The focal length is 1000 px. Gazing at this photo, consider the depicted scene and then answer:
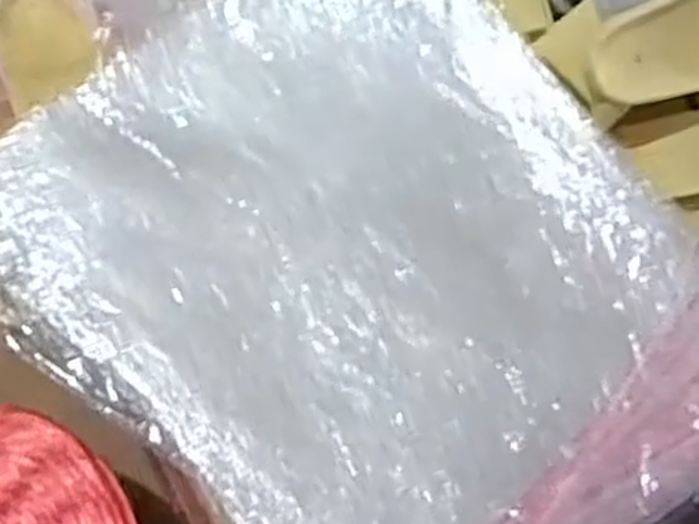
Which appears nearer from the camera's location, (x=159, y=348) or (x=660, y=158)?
(x=159, y=348)

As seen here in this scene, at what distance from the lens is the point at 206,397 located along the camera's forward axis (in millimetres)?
561

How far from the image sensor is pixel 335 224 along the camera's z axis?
0.626 metres

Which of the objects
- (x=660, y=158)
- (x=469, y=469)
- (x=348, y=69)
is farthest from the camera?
(x=660, y=158)

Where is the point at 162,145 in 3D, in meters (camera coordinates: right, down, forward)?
(-0.118, -0.073, 0.639)

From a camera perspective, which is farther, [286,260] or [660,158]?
[660,158]

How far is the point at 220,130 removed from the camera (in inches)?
25.55

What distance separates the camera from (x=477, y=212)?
2.068 ft

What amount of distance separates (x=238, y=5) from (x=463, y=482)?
0.350m

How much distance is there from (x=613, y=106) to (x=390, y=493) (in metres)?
0.491

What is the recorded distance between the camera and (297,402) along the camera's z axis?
1.854 ft

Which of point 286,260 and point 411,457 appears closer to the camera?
point 411,457

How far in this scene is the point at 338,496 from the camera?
0.540m

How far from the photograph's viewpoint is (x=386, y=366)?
580 millimetres

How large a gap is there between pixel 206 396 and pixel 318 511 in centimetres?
9.0

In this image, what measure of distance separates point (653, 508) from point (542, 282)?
0.147 meters

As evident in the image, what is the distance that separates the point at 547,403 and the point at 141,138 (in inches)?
11.84

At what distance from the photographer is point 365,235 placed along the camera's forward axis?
24.54 inches

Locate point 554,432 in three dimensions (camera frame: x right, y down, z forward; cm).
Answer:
(11.6, 9.6, 55.7)

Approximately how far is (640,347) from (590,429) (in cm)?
6.2

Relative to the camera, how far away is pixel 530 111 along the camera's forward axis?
0.667m

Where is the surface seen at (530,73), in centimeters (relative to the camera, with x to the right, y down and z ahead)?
(12.4, -12.8, 68.4)

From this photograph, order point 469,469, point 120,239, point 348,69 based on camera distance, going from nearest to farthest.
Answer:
point 469,469, point 120,239, point 348,69
